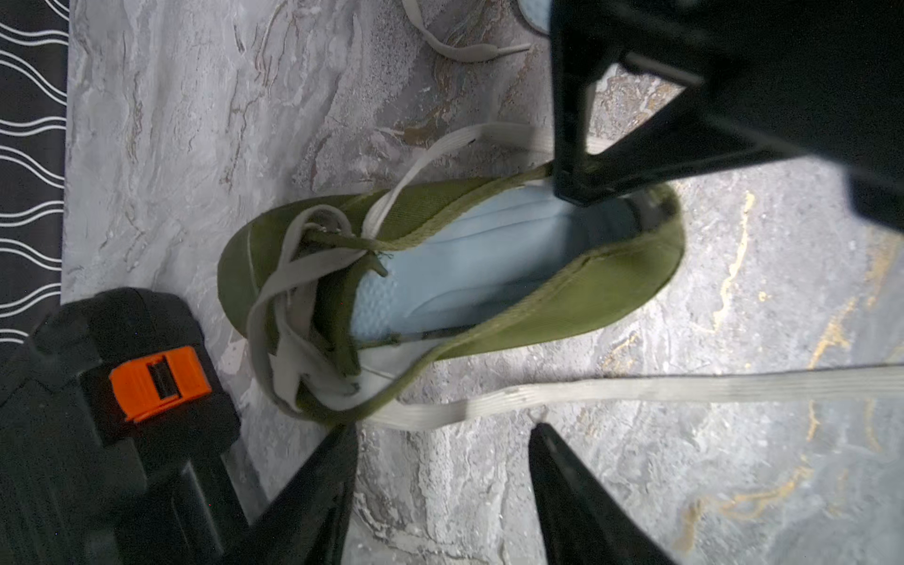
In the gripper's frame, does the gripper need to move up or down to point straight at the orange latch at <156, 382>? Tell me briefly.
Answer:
Go down.
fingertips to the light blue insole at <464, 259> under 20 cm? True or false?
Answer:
true
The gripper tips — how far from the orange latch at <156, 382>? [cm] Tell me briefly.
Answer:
It's 22.0 cm.
